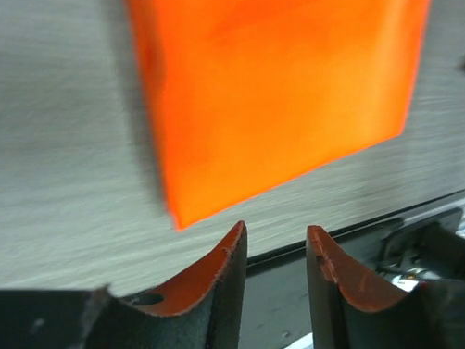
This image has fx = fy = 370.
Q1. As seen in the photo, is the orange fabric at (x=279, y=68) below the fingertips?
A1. No

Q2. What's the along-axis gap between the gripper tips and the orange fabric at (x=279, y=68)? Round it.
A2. About 12 centimeters

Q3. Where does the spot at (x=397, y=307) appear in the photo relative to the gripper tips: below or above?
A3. Below

